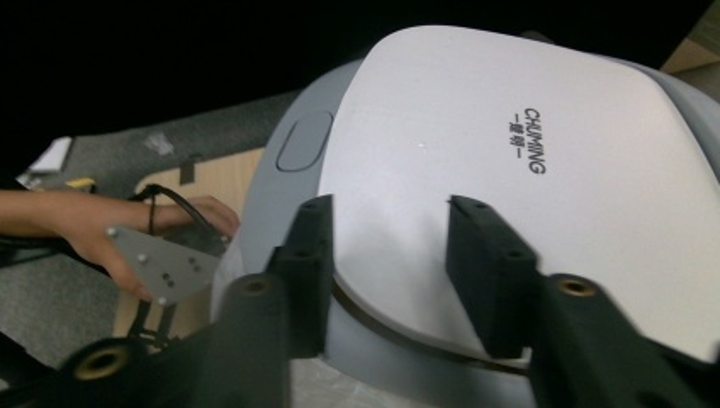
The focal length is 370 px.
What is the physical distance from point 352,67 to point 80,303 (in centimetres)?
136.2

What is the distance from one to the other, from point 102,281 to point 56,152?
0.797 metres

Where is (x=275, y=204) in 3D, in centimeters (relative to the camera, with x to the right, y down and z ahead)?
(-3.4, 0.1, 15.2)

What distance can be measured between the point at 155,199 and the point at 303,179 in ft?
0.797

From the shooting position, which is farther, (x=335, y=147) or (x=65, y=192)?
(x=65, y=192)

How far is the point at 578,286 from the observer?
2.70 inches

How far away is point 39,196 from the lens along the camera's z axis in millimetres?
324

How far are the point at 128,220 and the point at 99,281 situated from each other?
3.716 ft

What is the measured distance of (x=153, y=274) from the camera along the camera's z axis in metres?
0.275

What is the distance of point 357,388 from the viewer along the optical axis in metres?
0.116

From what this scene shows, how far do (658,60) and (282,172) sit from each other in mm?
1412

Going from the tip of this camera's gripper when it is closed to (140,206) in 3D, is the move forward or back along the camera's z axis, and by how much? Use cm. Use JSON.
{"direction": "forward", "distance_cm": 21.2}

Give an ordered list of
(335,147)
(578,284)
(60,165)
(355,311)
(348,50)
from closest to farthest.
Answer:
1. (578,284)
2. (355,311)
3. (335,147)
4. (348,50)
5. (60,165)

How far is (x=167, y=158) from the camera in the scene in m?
1.522

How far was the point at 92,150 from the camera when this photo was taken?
1595 millimetres

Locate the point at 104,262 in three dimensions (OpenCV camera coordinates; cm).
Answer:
(-21.5, 5.0, 30.9)

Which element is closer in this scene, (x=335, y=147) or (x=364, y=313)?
(x=364, y=313)

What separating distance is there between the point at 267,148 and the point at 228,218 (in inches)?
7.69

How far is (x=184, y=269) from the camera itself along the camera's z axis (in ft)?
0.934

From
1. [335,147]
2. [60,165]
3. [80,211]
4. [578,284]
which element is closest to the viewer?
[578,284]

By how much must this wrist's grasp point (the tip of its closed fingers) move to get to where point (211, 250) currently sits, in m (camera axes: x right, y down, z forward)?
(-0.139, 0.035, 0.213)

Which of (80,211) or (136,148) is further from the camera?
(136,148)

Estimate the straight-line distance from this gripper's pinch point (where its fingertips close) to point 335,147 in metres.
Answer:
0.061

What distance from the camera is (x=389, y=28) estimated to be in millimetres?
1358

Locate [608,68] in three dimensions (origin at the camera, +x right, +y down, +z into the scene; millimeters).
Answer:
(132, -71, 194)

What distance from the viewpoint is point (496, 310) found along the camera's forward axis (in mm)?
75

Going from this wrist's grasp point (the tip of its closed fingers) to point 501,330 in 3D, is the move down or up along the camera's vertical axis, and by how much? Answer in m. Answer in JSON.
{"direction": "down", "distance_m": 0.020}
